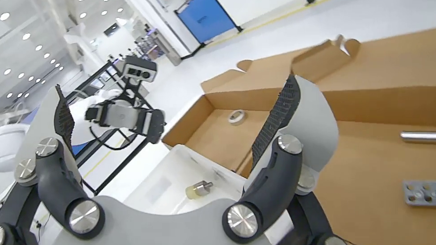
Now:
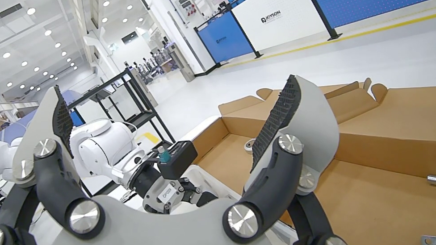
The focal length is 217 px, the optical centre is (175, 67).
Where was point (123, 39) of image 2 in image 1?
[105, 32]
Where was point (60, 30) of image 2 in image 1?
[39, 32]
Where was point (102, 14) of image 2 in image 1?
[79, 9]
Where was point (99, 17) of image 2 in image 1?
[76, 13]
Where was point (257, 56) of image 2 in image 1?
[240, 30]
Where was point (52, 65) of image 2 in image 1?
[36, 69]
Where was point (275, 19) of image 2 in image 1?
out of view
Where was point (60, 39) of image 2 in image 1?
[40, 41]
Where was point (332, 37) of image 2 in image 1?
[308, 2]
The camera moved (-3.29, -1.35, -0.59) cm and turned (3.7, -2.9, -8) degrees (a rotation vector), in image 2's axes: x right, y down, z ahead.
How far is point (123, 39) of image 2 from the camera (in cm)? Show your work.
In image 1: (105, 32)
Lens distortion: small
With the camera's turn undone = (105, 32) rotated by (-3.7, 2.9, 8) degrees = (122, 38)
Disparity in x = 122 - 123 = -1 px, too small to triangulate
Depth ~ 579.8 cm
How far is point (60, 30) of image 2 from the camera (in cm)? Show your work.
In image 1: (39, 32)
Lens distortion: small
With the camera's turn undone = (39, 32) rotated by (-3.7, 2.9, 8) degrees = (60, 30)
Disparity in x = 60 - 60 = 0 px, too small to triangulate
Depth ~ 616.6 cm
